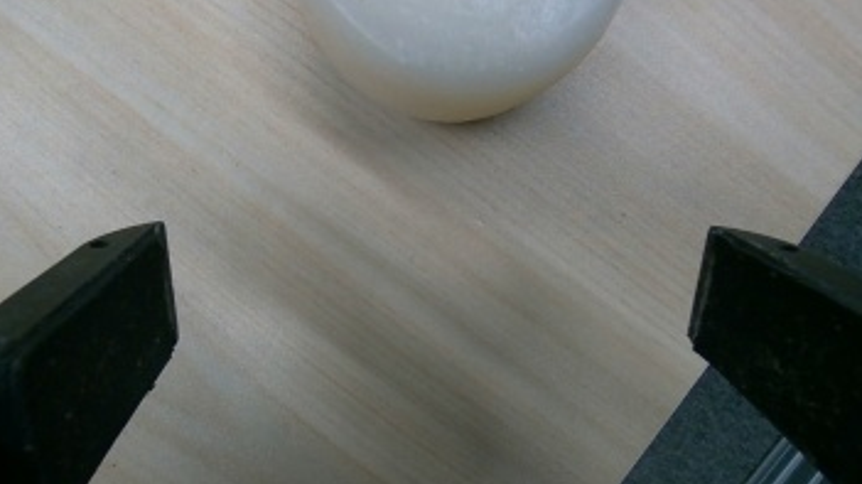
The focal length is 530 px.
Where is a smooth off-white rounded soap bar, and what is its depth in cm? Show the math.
Pixel: (460, 3)
Edges: (308, 18), (610, 18)
Size in the image = 610 - 308 = 302 px
Physical size: about 5.6 cm
Depth = focal length * physical size / size in the image = 530 * 5.6 / 302 = 9.8 cm
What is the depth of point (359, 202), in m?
0.131
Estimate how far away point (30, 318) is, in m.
0.061
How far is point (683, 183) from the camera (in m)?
0.131
